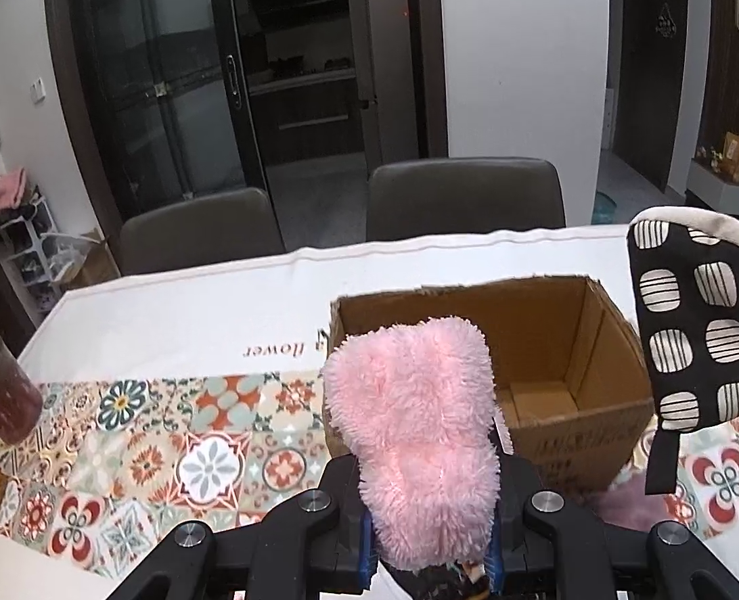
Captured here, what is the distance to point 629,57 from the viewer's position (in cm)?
257.3

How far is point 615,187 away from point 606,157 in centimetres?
72.4

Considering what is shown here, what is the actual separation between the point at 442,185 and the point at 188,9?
4.399 ft

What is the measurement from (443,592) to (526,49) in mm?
1493

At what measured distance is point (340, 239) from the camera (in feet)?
7.62

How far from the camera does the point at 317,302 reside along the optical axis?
63.4 centimetres

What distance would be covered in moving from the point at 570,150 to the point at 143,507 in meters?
1.63

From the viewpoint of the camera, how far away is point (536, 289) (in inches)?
13.73

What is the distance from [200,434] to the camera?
0.46 meters

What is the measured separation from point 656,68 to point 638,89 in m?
0.34

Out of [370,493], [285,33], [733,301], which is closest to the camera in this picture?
[370,493]

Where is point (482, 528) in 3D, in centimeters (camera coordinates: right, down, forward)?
(2.1, 4.5, 7.0)

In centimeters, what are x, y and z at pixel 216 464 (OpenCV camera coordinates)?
(-17.7, 18.0, 42.1)

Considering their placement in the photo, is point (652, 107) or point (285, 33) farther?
point (285, 33)

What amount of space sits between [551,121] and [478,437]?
1.54 meters

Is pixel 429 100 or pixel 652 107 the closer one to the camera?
pixel 429 100

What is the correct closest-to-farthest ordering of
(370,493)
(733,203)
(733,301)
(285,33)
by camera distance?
(370,493)
(733,301)
(733,203)
(285,33)

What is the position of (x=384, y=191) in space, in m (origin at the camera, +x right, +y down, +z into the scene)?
(0.024, -0.204, 0.763)

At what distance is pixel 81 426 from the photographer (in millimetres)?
489

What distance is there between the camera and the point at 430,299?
1.174 feet

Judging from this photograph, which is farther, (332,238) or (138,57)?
(332,238)

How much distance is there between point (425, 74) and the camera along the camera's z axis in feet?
4.14

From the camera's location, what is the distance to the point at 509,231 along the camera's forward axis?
0.72m
